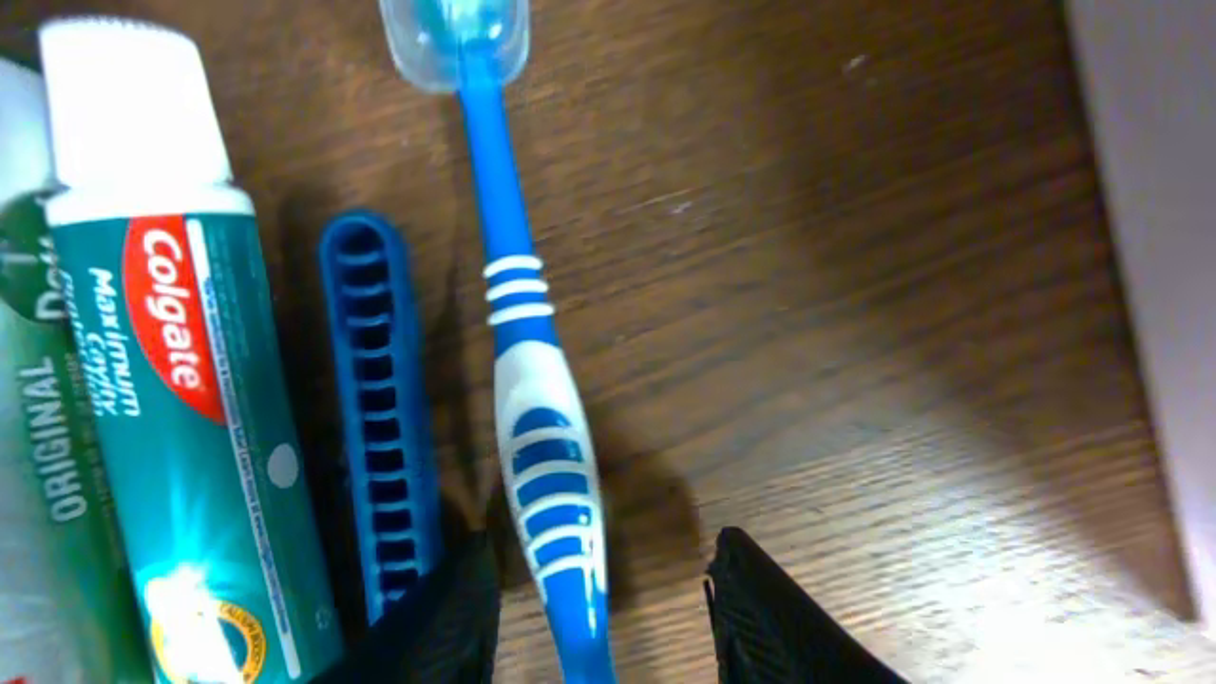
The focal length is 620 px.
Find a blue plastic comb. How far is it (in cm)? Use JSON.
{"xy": [371, 428], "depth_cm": 9.0}
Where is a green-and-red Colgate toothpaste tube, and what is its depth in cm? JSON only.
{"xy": [164, 380], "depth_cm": 7.4}
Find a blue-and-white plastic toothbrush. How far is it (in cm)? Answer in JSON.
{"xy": [523, 361], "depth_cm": 8.6}
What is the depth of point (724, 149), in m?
0.099
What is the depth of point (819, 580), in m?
0.105
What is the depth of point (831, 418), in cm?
10.3
